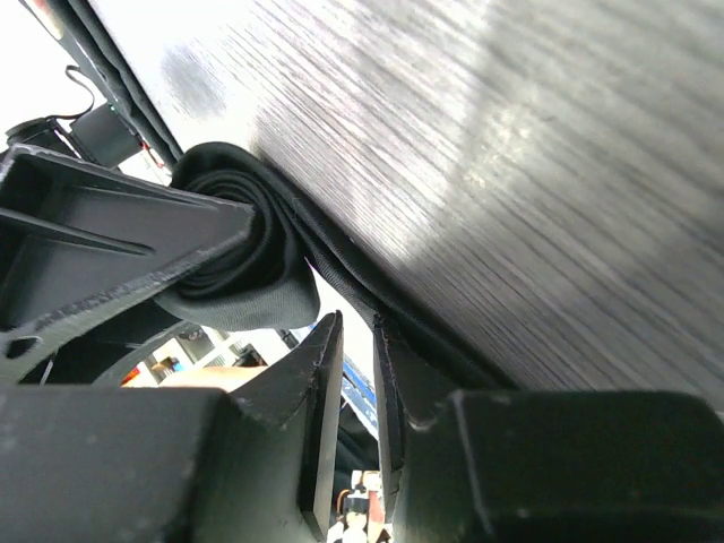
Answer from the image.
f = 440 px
> hey which is further back, the surface at [587, 503] or the surface at [246, 44]
The farther one is the surface at [246, 44].
> How far is the surface at [134, 100] from the surface at [587, 503] (cm)? A rough figure will do.
approx 36 centimeters
> what is distance of the surface at [294, 120] to the camera
Answer in cm. A rough figure will do.
About 10 centimeters.
> the depth at the surface at [275, 85] (cm)? A rough figure will do.
Close to 10 centimeters.
> please estimate depth for the surface at [354, 243]
Answer in cm. A rough figure will do.
Looks like 13 centimeters.
> Out of the surface at [134, 100] and the surface at [295, 289], which one is the farther away?
The surface at [134, 100] is the more distant one.
> For the log: distance between the surface at [246, 44] and the surface at [295, 289] (cm)? A rough figure will do.
Roughly 8 centimeters.
